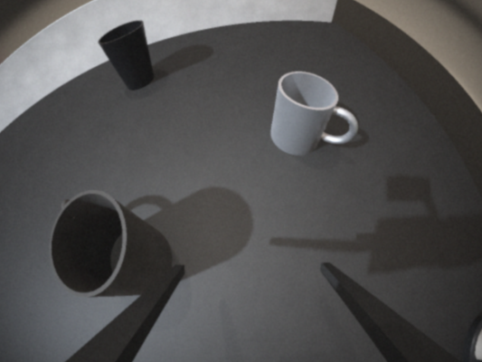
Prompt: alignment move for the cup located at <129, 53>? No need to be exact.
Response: Translate 18 cm to the left and 26 cm up.

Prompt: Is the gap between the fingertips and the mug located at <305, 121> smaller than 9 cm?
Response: no

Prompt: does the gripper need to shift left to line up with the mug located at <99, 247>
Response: yes

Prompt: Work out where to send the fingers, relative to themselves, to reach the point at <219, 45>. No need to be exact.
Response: 6 cm to the left, 35 cm up and 27 cm forward.

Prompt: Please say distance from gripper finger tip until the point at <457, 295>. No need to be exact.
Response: roughly 33 cm

